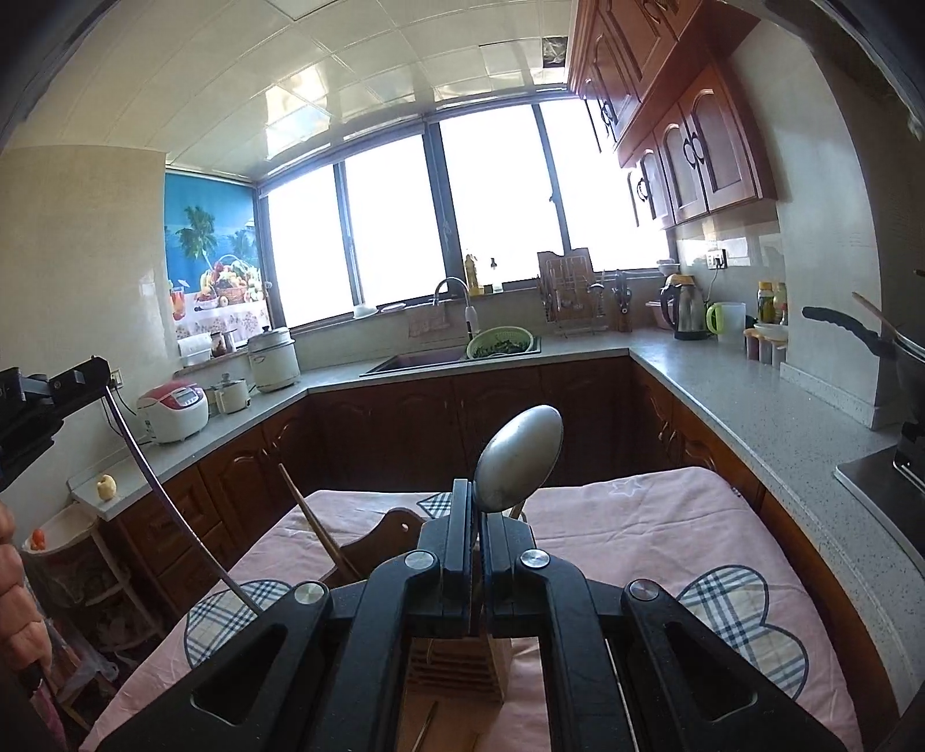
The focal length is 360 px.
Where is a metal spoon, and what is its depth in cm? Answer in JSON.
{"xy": [518, 458], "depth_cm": 10.0}
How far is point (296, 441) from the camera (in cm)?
147.4
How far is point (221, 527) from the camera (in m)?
0.976
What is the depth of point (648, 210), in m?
1.345
